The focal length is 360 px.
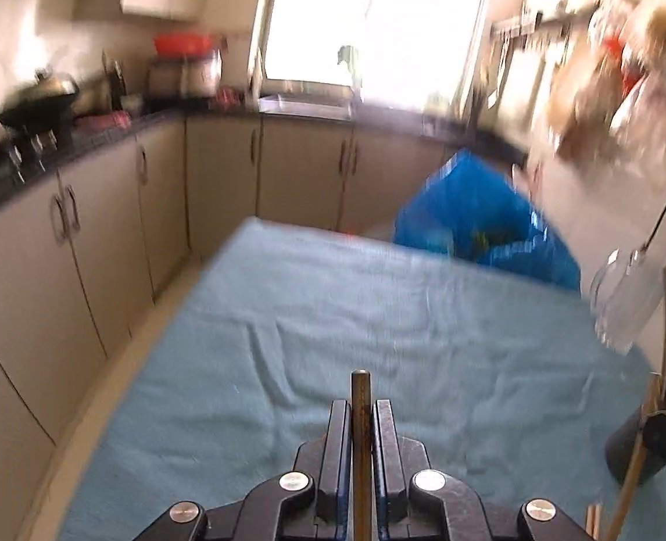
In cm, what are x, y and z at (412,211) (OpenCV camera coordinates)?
(16.2, -12.5, 72.4)

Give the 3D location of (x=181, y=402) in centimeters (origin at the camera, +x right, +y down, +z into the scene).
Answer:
(-13.4, 10.9, 27.5)

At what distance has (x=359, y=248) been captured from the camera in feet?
1.810

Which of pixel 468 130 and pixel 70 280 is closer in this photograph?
pixel 70 280

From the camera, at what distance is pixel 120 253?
1110 millimetres

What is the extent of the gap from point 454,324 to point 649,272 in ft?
1.055

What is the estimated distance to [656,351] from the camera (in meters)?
0.485

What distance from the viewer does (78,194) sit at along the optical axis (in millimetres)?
826

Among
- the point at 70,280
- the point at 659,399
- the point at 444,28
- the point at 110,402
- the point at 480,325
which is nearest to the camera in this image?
the point at 659,399

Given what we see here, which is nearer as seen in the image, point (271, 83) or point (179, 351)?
point (179, 351)

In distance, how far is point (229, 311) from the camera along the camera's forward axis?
38.5 cm

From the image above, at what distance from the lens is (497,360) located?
376 millimetres

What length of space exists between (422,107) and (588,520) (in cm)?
197.7

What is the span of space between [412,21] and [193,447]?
2.079 metres

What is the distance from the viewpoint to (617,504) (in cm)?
20.8

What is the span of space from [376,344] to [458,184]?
0.518m

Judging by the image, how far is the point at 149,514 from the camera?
0.603ft

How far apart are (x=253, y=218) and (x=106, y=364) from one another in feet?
2.910

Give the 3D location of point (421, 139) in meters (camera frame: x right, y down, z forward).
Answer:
(0.338, -0.532, 1.330)

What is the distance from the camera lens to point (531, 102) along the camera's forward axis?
1.216 metres

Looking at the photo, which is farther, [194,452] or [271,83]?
[271,83]

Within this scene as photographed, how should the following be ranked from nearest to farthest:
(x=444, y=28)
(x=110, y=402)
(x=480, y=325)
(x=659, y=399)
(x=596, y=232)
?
(x=659, y=399) < (x=480, y=325) < (x=596, y=232) < (x=110, y=402) < (x=444, y=28)

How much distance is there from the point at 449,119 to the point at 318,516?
78.71 inches
